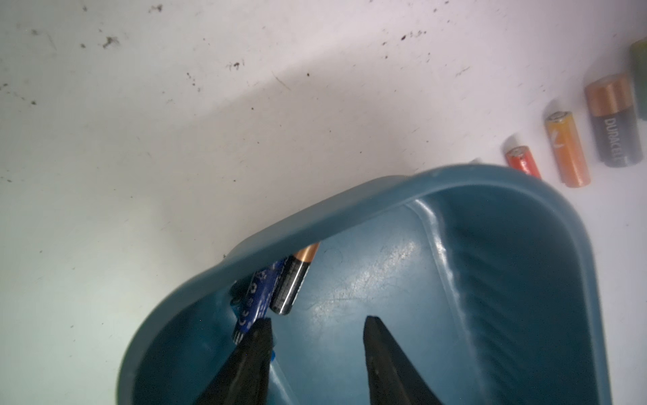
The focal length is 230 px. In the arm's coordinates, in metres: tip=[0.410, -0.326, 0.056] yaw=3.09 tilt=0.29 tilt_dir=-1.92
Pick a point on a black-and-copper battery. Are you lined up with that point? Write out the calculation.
Black-and-copper battery: pixel (295, 277)
Going straight down, the gripper lands at: (315, 275)
Offset right in the image ≈ -0.011 m
Offset up in the image ≈ 0.006 m
Image right, in the arm's axes = (cos(yaw), sin(yaw)) = (cos(3.09), sin(3.09)) = (-0.999, 0.052)
Image up, in the arm's axes = (-sin(yaw), cos(yaw)) = (-0.052, -0.999)
Move = offset right · image right + offset up · image up = -0.011 · (-0.999, 0.052) + 0.006 · (-0.052, -0.999) = (0.011, -0.007) m
Target = tip + move = (0.410, -0.326) + (0.011, -0.007) = (0.421, -0.333) m
Length of the move = √(0.011² + (-0.007)²) = 0.013 m
Lined up (within 0.02 m)? 0.013 < 0.02, so yes
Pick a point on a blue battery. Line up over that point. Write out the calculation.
Blue battery: pixel (255, 298)
Going straight down, the gripper lands at: (315, 275)
Offset right in the image ≈ -0.033 m
Offset up in the image ≈ -0.004 m
Image right, in the arm's axes = (cos(yaw), sin(yaw)) = (cos(3.09), sin(3.09)) = (-0.999, 0.052)
Image up, in the arm's axes = (-sin(yaw), cos(yaw)) = (-0.052, -0.999)
Move = offset right · image right + offset up · image up = -0.033 · (-0.999, 0.052) + (-0.004) · (-0.052, -0.999) = (0.033, 0.002) m
Target = tip + move = (0.410, -0.326) + (0.033, 0.002) = (0.443, -0.324) m
Length of the move = √(0.033² + 0.002²) = 0.033 m
Already lined up (within 0.02 m)? 0.033 ≥ 0.02, so no
